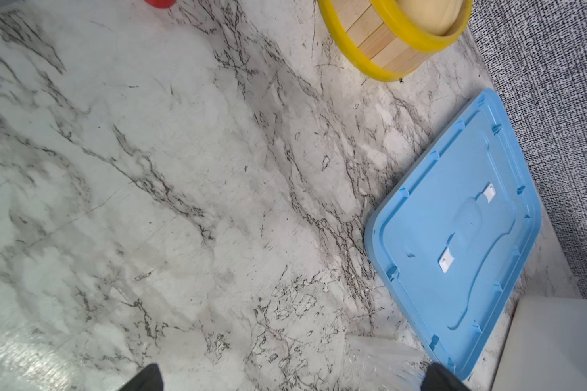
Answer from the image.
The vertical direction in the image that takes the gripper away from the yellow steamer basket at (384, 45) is down.
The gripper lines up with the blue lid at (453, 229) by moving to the right.
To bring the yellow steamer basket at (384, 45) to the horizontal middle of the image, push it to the left.
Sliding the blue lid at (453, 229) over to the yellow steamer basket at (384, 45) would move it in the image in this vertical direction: up.
